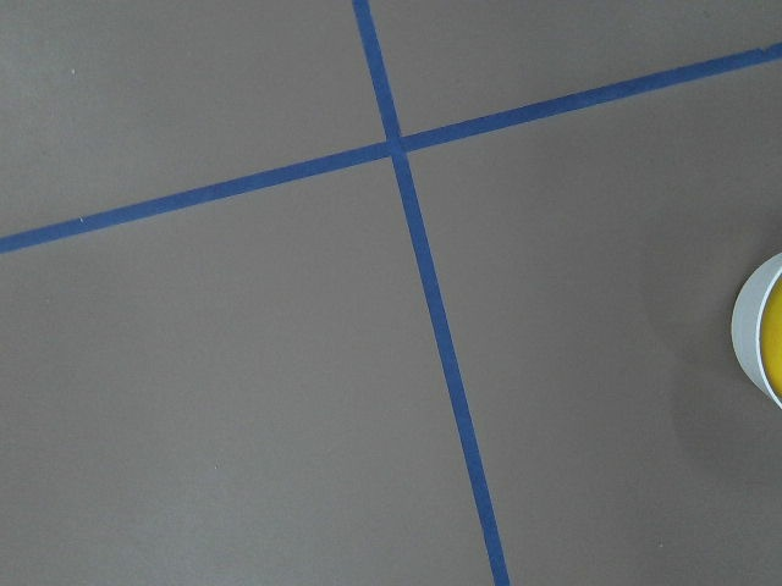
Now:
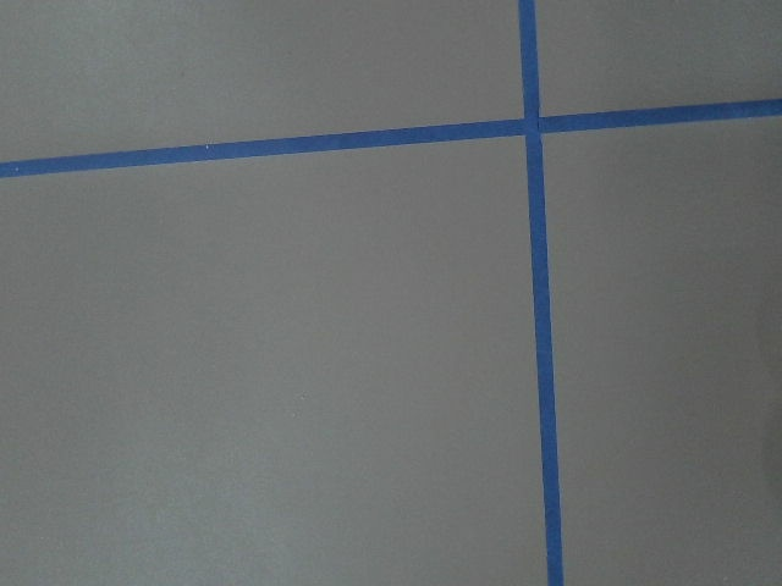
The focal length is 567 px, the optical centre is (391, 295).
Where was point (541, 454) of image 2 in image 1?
[466, 461]
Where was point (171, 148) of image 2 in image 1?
[45, 227]
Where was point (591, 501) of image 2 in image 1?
[522, 497]
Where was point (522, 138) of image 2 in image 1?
[389, 160]
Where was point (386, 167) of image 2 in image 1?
[263, 210]
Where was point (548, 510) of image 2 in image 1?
[482, 515]
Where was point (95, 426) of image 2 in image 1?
[20, 518]
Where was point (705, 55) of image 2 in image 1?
[546, 52]
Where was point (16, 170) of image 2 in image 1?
out of view
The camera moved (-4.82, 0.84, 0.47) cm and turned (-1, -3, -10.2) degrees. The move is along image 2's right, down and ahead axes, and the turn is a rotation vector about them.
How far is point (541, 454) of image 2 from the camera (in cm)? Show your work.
Same point in image 1: (466, 461)
Lens distortion: small
With the camera's turn undone = (466, 461) rotated by (1, 3, 10.2) degrees = (466, 465)
Shift in x = 466 - 541 = -75 px
Pixels from centre = 466 - 391 = 75 px
Depth = (focal length * move right - pixels from centre * move ahead) / shift = (567 * (-4.82) - 75 * 0.47) / (-75) = (-2732.94 - 35.25) / (-75) = -2768.19 / (-75) = 36.9 cm
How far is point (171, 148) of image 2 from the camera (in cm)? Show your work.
Same point in image 1: (45, 227)
Lens distortion: small
With the camera's turn undone = (45, 227) rotated by (1, 3, 10.2) degrees = (101, 163)
Shift in x = 101 - 171 = -70 px
Pixels from centre = 101 - 391 = -290 px
Depth = (focal length * move right - pixels from centre * move ahead) / shift = (567 * (-4.82) - (-290) * 0.47) / (-70) = (-2732.94 - (-136.3)) / (-70) = -2596.64 / (-70) = 37.1 cm
